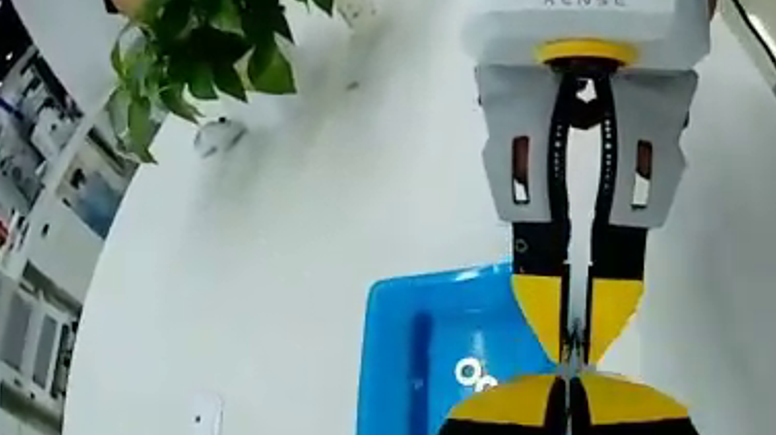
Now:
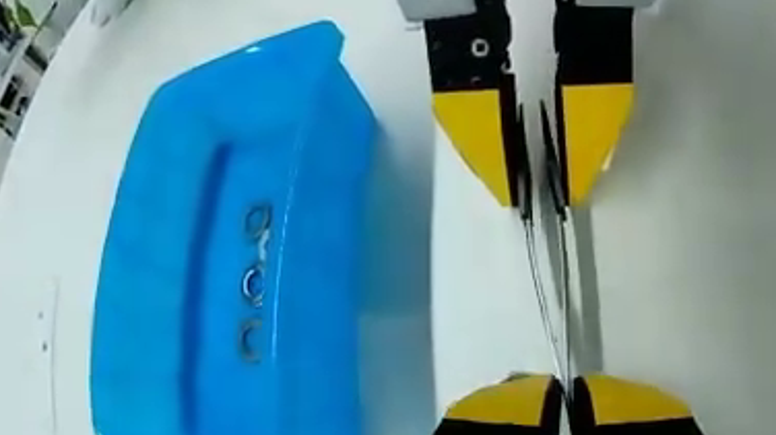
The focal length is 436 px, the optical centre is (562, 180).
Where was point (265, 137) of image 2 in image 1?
[457, 313]
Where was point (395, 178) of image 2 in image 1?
hidden
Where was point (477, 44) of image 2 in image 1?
moved
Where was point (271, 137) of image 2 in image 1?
[462, 313]
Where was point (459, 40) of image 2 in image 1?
moved
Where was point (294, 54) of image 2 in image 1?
[498, 277]
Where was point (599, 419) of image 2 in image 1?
on the gripper
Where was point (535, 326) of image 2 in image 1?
hidden
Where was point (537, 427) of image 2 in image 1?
on the gripper
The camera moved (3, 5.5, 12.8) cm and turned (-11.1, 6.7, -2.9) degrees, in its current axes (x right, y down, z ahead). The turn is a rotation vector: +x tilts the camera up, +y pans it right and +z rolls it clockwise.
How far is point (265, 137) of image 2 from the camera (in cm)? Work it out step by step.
Same point in image 1: (457, 313)
Lens distortion: too large to triangulate
Depth ≈ 17.9 cm
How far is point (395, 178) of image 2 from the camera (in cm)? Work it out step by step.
Same point in image 1: hidden, so can't triangulate
Depth ≈ 16.6 cm
